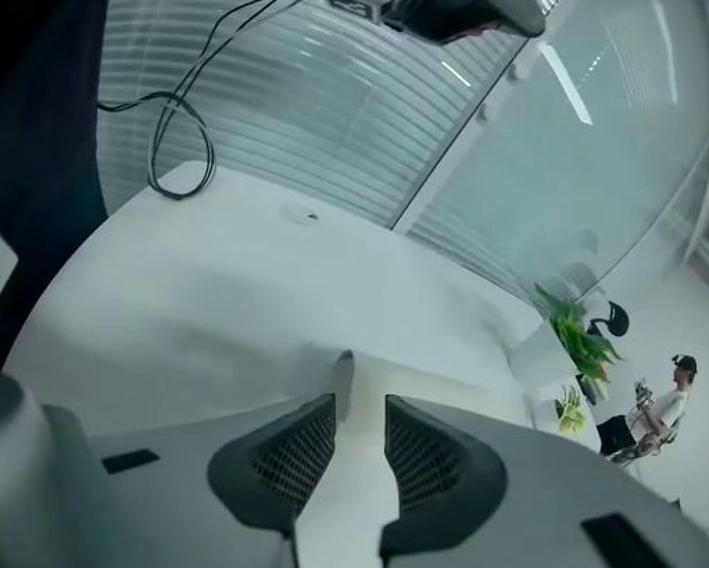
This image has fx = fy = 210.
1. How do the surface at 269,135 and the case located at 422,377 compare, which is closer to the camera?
The case located at 422,377.
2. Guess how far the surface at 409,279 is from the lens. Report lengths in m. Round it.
The surface at 409,279 sits about 0.33 m away.
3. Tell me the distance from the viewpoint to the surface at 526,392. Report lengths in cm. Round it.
That's 26 cm.
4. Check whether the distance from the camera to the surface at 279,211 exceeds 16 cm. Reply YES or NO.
YES
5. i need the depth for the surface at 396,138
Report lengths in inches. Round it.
Around 13 in.
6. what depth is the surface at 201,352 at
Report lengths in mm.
Looks like 134 mm.
